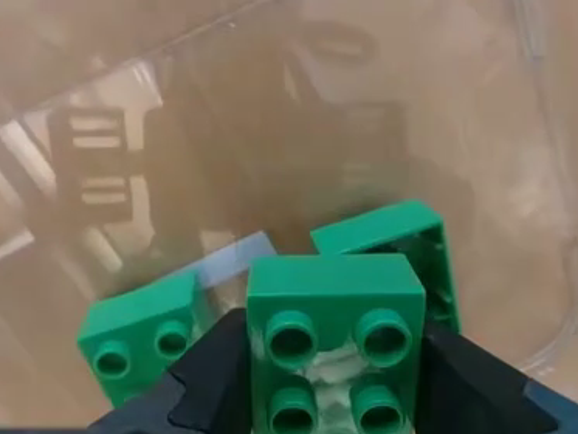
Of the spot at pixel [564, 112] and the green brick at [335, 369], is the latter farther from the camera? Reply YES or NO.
NO
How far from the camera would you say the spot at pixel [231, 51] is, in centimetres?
approximately 13.9cm
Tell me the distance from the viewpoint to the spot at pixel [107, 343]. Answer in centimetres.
approximately 12.6cm
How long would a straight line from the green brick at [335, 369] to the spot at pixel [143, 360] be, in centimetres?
approximately 6.4cm
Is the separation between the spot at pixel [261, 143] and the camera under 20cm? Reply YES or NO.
YES
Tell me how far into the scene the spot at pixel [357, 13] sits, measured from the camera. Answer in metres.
approximately 0.141m
